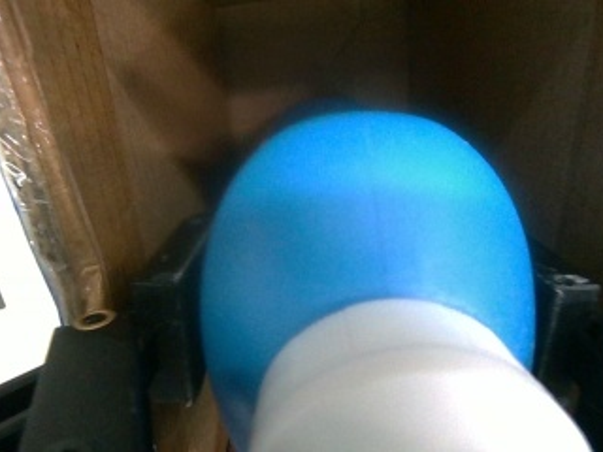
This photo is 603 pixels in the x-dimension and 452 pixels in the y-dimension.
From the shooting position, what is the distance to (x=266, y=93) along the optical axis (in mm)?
205

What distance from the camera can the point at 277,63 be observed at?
7.88 inches

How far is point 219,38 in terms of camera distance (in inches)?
7.30

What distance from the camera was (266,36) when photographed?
7.73 inches

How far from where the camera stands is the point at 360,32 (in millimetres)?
196

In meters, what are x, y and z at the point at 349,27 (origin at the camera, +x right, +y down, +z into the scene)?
(0.023, -0.095, 0.195)

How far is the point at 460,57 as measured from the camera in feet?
0.464

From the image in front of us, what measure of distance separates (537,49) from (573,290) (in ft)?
0.215

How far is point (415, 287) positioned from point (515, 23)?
0.093 metres

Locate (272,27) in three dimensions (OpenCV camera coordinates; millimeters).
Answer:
(-14, -95, 195)

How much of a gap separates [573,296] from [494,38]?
0.285 ft

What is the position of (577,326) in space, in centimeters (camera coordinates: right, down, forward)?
(5.2, 1.9, 7.6)

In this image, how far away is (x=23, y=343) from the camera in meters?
0.280

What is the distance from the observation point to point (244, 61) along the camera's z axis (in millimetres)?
200

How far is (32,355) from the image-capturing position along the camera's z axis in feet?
0.931

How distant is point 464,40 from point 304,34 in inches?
3.21

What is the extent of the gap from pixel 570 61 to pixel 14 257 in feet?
0.976
